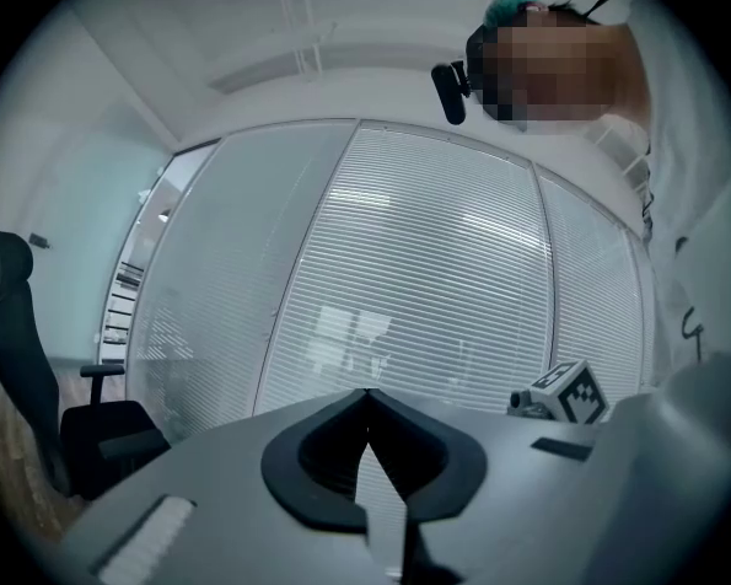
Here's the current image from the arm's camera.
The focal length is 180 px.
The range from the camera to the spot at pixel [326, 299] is 669 millimetres.
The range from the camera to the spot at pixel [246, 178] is 875 millimetres.
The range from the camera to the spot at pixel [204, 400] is 584 millimetres.
